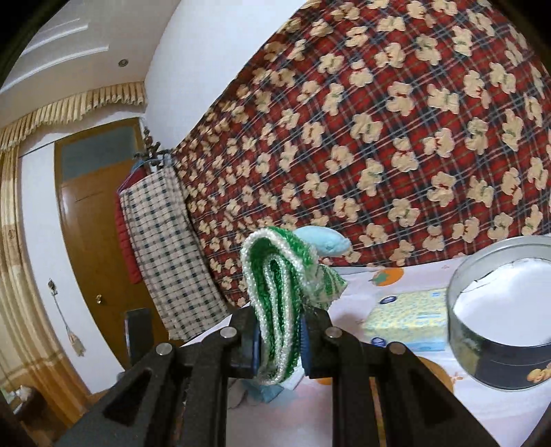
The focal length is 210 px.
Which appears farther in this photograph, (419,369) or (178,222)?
(178,222)

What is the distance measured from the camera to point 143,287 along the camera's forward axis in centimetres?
122.7

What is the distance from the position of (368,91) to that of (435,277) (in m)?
0.43

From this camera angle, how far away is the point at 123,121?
1354mm

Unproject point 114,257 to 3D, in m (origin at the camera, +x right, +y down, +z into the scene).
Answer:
(-1.206, 0.150, 1.215)

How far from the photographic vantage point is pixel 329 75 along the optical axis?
40.0 centimetres

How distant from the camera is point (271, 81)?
0.49 meters

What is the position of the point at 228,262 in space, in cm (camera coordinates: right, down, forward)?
(-25.2, 13.1, 105.3)

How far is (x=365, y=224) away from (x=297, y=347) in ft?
1.52

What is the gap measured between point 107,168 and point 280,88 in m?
1.63

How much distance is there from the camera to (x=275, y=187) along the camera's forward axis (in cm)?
64.3

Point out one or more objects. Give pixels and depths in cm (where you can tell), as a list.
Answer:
- folded green-and-white striped sock [276,303]: 9.4 cm
- yellow-blue tissue pack [406,320]: 22.8 cm
- checked cloth [162,248]: 104.2 cm
- round dark tin [499,309]

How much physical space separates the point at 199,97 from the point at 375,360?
1208 mm

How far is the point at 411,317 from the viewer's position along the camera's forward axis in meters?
0.23

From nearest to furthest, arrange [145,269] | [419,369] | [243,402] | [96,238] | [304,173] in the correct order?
[419,369], [243,402], [304,173], [145,269], [96,238]

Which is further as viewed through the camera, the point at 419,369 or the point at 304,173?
the point at 304,173

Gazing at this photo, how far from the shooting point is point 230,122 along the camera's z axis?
2.206 ft

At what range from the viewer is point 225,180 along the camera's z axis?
32.04 inches
